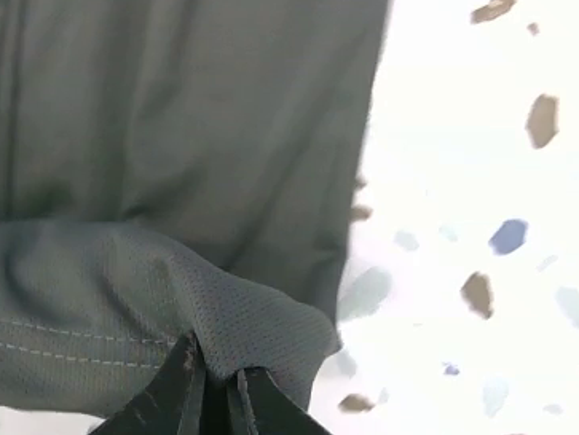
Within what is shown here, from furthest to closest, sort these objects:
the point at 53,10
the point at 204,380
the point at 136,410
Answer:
the point at 53,10 → the point at 204,380 → the point at 136,410

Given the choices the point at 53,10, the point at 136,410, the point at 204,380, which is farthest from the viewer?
the point at 53,10

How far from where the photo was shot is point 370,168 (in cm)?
25.5

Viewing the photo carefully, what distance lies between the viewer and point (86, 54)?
248 millimetres

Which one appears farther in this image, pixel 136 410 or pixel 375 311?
pixel 375 311

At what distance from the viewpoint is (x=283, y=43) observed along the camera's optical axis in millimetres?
250

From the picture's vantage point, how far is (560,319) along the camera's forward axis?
0.26m

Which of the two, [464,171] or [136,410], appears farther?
[464,171]

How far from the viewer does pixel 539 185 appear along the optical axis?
25.7 centimetres

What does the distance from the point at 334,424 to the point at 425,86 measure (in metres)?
0.14

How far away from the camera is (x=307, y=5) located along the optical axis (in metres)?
0.25

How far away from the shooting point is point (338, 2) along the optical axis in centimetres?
25.0

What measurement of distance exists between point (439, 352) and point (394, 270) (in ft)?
0.13

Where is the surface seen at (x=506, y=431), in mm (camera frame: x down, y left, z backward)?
(89, -90, -265)

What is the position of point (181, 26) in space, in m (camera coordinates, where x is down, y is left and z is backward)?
(-0.074, 0.043, -0.249)

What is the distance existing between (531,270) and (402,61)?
9.7 cm

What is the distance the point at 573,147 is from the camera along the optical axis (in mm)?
256

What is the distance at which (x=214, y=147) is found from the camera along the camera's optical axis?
25.2cm

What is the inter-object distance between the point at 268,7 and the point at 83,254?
5.45 inches

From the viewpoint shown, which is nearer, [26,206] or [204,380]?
[204,380]

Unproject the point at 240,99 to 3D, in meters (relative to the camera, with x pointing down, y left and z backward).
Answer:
(-0.046, 0.020, -0.252)

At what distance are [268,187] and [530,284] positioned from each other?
0.11m
